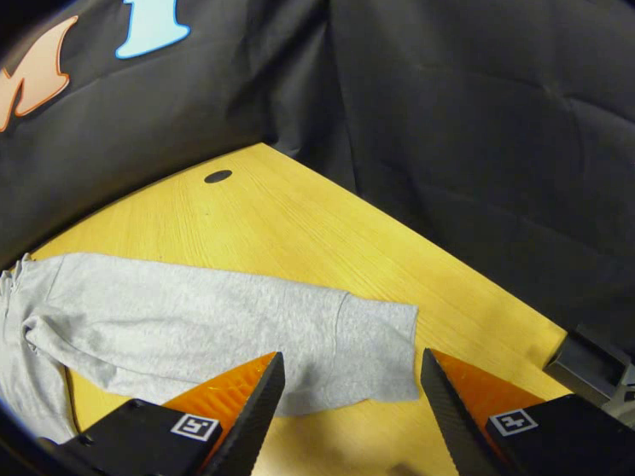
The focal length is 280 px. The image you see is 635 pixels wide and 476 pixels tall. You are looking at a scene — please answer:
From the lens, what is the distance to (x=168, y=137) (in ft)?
1.702

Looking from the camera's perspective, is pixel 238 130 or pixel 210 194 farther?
pixel 238 130

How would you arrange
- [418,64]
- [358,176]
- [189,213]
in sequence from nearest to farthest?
1. [189,213]
2. [418,64]
3. [358,176]

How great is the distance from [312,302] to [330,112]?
734 millimetres

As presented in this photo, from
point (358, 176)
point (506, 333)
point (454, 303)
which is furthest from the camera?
point (358, 176)

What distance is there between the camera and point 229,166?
565 mm

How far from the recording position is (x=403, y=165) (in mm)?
701

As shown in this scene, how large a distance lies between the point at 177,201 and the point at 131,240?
0.415 feet

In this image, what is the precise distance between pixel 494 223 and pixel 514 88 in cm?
37.0

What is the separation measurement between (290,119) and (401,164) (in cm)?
34.4

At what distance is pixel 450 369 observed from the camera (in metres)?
0.107

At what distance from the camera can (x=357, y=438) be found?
135 millimetres

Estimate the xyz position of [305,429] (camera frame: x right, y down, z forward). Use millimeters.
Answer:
(-14, 149, 146)

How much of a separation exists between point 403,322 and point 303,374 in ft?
0.301

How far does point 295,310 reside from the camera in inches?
9.22

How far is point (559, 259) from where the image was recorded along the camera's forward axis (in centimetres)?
45.5

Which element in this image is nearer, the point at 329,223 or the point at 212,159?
the point at 329,223

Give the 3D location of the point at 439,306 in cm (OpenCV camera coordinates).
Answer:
(10.3, 6.7, 21.1)

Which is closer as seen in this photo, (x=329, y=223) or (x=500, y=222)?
(x=329, y=223)

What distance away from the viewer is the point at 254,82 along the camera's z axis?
0.592m

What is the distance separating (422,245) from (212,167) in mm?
501

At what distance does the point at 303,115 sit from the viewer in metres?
0.718

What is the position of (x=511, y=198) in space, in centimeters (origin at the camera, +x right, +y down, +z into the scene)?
(43.4, -10.6, 50.2)
